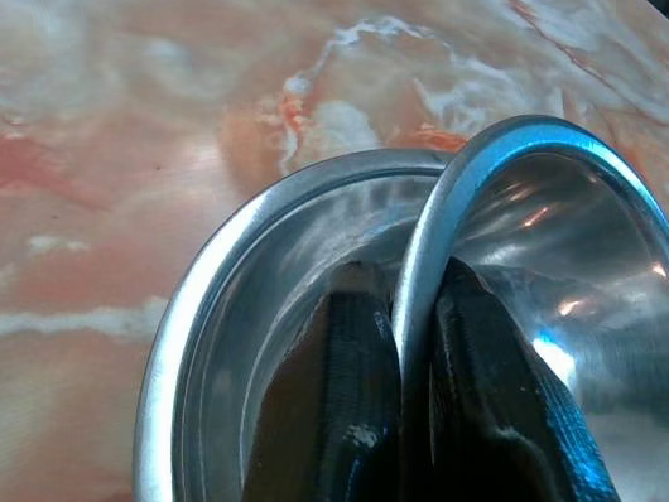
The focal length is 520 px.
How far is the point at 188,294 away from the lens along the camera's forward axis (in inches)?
5.87

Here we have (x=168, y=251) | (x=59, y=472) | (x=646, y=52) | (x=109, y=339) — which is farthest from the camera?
(x=646, y=52)

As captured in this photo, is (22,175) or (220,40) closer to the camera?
(22,175)

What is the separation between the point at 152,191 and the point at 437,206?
137mm

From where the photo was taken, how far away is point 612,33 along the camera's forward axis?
40.4 centimetres

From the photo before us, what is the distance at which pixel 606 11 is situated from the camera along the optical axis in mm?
426

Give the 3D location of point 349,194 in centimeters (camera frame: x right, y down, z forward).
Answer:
(0.5, -1.9, 17.2)

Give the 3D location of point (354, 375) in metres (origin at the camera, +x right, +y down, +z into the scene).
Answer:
(0.002, 0.015, 0.062)

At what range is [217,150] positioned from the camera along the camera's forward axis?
8.35 inches

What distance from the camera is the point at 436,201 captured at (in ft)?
0.286

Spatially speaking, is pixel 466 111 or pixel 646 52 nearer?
pixel 466 111

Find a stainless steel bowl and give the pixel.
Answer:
[581,305]

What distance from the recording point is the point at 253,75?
24.5cm

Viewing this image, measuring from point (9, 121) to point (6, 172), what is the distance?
0.025 m

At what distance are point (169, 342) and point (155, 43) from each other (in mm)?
162

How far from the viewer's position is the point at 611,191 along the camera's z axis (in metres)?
0.137

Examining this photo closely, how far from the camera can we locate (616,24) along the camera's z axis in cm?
41.8

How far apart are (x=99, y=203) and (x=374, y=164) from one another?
0.323ft
